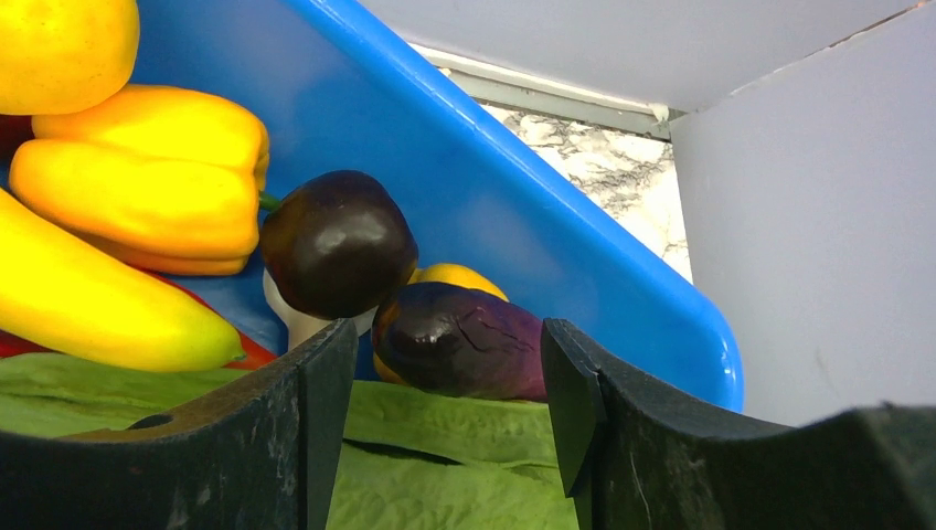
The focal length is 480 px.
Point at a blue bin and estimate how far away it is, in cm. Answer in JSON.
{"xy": [355, 104], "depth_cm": 18.0}
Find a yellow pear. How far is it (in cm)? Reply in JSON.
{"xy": [70, 39], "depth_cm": 13.2}
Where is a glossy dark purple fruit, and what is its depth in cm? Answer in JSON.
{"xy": [339, 251], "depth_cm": 18.7}
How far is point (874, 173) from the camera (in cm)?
37.2
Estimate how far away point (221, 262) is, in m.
0.196
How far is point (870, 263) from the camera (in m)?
0.374
